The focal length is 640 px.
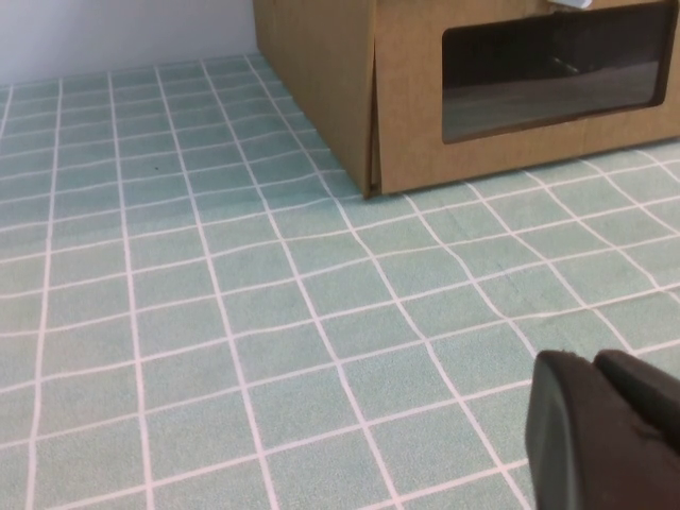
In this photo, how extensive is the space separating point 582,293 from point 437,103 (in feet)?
0.50

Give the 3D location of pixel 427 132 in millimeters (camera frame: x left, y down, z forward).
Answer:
(-63, -87, 429)

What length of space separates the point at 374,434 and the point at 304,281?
0.375 ft

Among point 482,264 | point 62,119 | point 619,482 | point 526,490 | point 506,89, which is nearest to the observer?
point 619,482

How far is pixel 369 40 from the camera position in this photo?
39.8 centimetres

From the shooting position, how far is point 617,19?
1.491 ft

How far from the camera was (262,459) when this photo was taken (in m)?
0.27

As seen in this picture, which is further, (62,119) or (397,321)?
(62,119)

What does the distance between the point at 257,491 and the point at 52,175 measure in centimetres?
31.8

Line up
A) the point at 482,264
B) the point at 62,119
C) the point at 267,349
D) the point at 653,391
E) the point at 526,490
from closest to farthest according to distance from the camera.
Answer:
the point at 653,391, the point at 526,490, the point at 267,349, the point at 482,264, the point at 62,119

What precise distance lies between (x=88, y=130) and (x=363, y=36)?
260 millimetres

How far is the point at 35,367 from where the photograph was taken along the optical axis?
1.049ft

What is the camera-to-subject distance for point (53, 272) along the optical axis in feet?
1.25

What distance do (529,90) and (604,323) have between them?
0.707 feet

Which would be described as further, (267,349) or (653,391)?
(267,349)

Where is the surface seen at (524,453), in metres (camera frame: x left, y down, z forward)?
(-0.080, 0.080, 0.273)

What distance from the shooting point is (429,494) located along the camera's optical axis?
25.8 cm

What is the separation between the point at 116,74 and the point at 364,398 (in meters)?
0.48

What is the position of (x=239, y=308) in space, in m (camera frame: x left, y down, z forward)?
(0.051, 0.025, 0.352)

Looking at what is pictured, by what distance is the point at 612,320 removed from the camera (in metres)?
0.34

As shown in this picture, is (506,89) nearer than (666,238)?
No

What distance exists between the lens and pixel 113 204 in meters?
0.44

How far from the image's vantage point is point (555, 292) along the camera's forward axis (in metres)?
0.36
